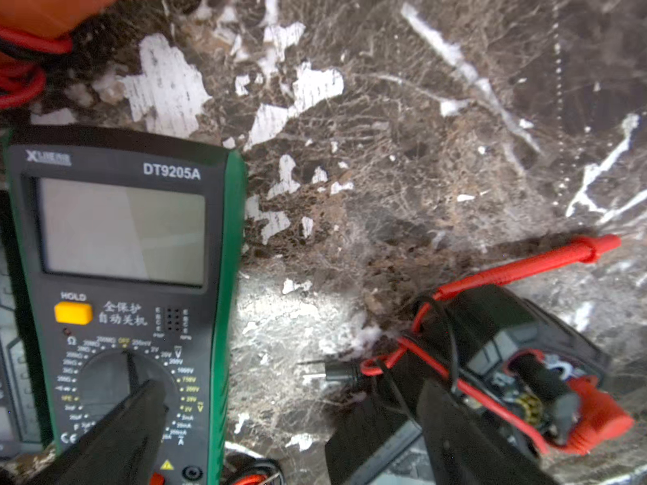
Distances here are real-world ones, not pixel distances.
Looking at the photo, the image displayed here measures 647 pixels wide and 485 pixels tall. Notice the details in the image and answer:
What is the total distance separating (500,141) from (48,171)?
18.2 cm

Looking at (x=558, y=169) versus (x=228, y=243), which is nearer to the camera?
(x=228, y=243)

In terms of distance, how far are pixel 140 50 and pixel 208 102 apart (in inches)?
1.26

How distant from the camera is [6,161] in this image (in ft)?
0.269

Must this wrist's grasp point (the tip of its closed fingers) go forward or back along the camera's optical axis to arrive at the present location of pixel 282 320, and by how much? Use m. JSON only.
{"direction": "forward", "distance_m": 0.046}

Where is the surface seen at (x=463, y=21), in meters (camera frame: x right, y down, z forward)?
(0.056, -0.084, 0.118)

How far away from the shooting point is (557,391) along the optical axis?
0.102 m

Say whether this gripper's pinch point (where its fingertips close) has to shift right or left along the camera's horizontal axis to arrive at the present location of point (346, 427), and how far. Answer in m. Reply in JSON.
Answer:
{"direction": "right", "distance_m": 0.022}

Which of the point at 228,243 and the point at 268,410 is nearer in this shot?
the point at 228,243

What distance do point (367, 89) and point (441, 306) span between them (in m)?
0.090

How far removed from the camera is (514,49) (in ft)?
0.405

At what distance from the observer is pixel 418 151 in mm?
128

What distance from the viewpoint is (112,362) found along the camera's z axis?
0.105 meters

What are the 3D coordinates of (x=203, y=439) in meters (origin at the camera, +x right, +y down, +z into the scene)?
(-0.057, 0.087, 0.122)

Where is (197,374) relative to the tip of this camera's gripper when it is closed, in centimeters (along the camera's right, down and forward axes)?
(-4.3, 0.4, 1.8)

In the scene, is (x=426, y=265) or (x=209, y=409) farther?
(x=426, y=265)

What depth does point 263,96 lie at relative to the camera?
11.3cm

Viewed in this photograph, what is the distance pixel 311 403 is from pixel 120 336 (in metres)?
0.106

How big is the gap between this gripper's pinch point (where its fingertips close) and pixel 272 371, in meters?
0.058

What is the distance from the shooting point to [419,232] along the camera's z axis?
0.138m

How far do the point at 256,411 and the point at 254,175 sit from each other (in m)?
0.124

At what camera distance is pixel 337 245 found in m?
0.134

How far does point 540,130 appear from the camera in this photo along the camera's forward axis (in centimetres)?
13.4

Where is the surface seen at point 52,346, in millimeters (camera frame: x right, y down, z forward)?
(-113, 41, 100)

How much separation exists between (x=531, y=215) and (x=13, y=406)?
251 millimetres
